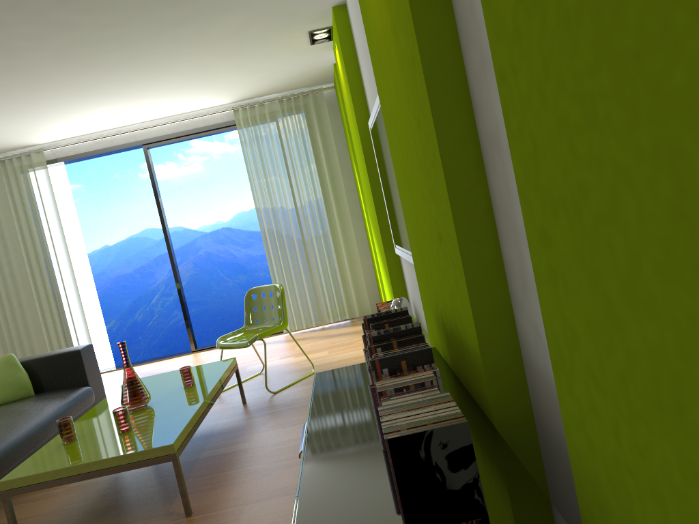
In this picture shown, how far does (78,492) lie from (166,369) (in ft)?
9.98

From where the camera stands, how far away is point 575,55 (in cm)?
63

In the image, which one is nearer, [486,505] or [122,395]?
[486,505]

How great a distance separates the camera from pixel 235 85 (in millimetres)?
5882

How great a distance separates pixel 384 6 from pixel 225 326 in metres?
11.8

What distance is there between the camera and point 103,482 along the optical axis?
11.3 feet

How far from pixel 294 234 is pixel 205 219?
22.0 feet

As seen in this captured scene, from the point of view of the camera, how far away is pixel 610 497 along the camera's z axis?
81 centimetres

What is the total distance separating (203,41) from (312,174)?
2.49 m

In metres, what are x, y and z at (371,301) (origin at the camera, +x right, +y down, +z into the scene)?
(0.25, 0.45, 6.95)

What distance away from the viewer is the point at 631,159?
0.56m

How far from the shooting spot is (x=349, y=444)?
1629 mm

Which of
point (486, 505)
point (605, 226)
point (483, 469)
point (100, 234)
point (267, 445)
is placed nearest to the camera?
point (605, 226)

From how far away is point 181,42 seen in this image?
171 inches

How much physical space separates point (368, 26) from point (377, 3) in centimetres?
37

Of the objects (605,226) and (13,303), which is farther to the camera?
(13,303)

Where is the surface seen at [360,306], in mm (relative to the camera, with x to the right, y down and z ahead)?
(127, 496, 6817)

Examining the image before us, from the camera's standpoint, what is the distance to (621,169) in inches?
23.0

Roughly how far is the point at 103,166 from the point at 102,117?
6.93m

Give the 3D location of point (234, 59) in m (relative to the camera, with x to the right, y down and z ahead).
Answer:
(-0.96, -1.68, 5.03)

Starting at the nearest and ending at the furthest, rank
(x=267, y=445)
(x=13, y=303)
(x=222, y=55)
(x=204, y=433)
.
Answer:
1. (x=267, y=445)
2. (x=204, y=433)
3. (x=222, y=55)
4. (x=13, y=303)

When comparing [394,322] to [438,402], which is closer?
[438,402]

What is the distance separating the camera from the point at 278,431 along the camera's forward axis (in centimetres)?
364
